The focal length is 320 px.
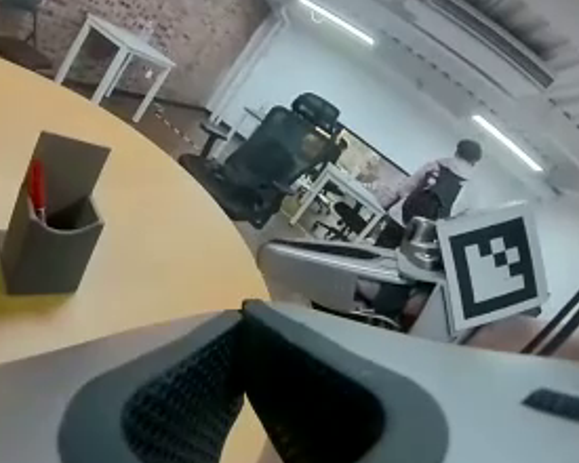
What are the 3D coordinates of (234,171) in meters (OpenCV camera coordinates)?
(-0.304, -0.331, 1.735)

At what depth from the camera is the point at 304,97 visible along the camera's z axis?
1911 mm

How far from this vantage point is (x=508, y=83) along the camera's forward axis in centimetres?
270.1

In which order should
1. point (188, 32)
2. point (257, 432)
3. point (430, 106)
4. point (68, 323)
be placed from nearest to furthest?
1. point (68, 323)
2. point (257, 432)
3. point (188, 32)
4. point (430, 106)

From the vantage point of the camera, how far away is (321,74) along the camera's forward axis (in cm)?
423.2

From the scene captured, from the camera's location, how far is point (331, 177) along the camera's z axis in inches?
148.47

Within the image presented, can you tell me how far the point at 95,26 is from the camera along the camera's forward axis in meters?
1.938

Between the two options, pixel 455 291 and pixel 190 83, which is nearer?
pixel 455 291

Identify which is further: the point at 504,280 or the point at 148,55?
the point at 148,55

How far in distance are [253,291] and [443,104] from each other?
449.5 cm

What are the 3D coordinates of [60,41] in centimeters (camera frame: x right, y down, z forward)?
(-188.8, -150.2, 187.4)

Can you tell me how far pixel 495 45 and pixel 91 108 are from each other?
316.6cm

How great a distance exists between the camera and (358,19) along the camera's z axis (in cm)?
369.5

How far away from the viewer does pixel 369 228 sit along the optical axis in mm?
3576

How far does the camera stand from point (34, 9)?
52.72 inches

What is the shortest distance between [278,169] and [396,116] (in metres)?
3.088

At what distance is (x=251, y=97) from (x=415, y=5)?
2.736m
